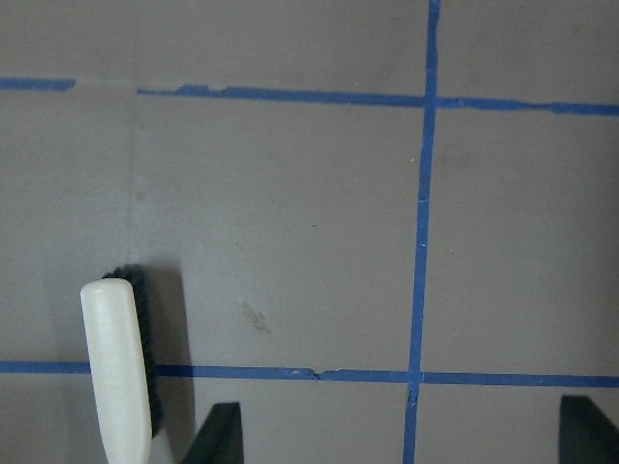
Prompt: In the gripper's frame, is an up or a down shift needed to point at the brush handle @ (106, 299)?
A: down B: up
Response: A: down

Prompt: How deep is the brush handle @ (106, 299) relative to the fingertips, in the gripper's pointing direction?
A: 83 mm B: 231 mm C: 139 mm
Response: B: 231 mm

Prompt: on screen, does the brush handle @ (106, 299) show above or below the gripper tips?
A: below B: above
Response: B: above

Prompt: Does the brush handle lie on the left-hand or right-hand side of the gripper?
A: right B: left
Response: B: left

